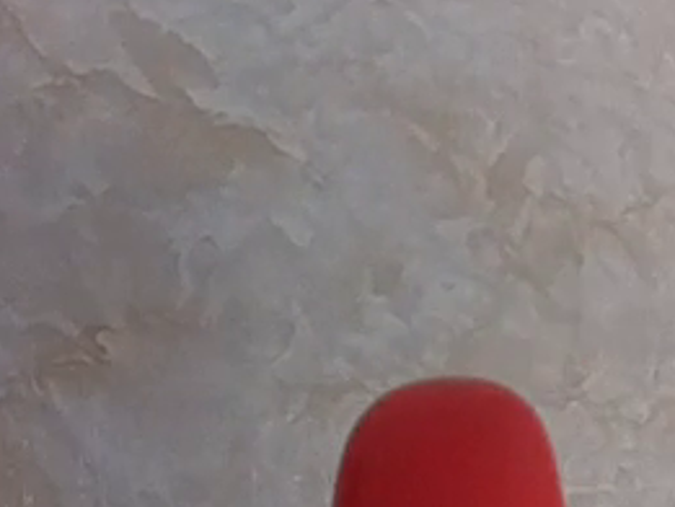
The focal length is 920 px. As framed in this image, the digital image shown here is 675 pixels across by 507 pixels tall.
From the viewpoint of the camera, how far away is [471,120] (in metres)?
0.246

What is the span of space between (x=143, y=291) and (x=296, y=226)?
0.040 m

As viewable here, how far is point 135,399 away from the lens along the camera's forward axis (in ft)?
0.571

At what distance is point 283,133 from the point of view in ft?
0.699

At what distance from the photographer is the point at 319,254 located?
207 mm

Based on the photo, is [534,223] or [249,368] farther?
[534,223]

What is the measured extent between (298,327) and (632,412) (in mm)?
101

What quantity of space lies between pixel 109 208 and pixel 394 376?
7.3cm

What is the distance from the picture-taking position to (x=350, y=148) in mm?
222

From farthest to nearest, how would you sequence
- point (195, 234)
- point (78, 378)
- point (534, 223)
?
point (534, 223) → point (195, 234) → point (78, 378)

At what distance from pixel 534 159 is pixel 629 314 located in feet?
0.171

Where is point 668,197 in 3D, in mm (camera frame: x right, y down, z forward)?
(106, -18, 279)

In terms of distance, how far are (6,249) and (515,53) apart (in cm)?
16.1

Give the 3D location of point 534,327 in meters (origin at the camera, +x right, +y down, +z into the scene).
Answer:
(0.050, 0.019, 0.231)

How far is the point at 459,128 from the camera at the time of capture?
242mm

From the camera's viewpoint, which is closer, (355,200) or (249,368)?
(249,368)

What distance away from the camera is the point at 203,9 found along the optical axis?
0.214 meters

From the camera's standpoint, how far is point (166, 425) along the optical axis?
0.574 feet

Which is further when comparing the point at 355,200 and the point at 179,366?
the point at 355,200

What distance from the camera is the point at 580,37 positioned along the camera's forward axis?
0.285m

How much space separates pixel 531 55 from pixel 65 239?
15.6 cm

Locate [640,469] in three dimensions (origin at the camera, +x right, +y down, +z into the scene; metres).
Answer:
(0.080, 0.059, 0.232)

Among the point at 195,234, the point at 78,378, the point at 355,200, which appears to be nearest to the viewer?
the point at 78,378
